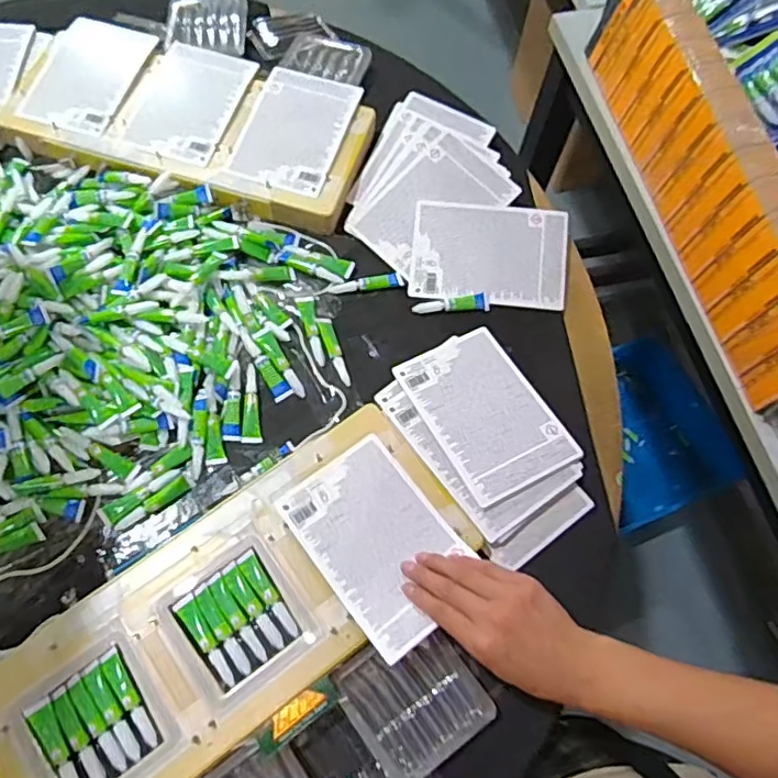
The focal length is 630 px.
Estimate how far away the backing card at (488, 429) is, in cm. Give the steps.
Edge pixels: (442, 343), (535, 483)
Physical span ≈ 16.8 cm
Span in pixels = √((535 − 442)² + (483 − 343)²) = 168 px
Distance = focal length × physical span ÷ span in pixels = 630 × 16.8 ÷ 168 = 63.0 cm
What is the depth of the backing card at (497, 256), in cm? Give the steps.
Edge pixels: (411, 248), (567, 262)
Physical span ≈ 17.3 cm
Span in pixels = √((567 − 411)² + (262 − 248)²) = 157 px
Distance = focal length × physical span ÷ span in pixels = 630 × 17.3 ÷ 157 = 69.4 cm
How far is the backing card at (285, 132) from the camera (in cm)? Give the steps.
Edge pixels: (319, 77), (270, 187)
Physical span ≈ 14.2 cm
Span in pixels = √((319 − 270)² + (187 − 77)²) = 120 px
Distance = focal length × physical span ÷ span in pixels = 630 × 14.2 ÷ 120 = 74.5 cm
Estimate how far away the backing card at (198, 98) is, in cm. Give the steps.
Edge pixels: (213, 51), (160, 157)
Physical span ≈ 14.2 cm
Span in pixels = √((213 − 160)² + (157 − 51)²) = 119 px
Distance = focal length × physical span ÷ span in pixels = 630 × 14.2 ÷ 119 = 75.2 cm
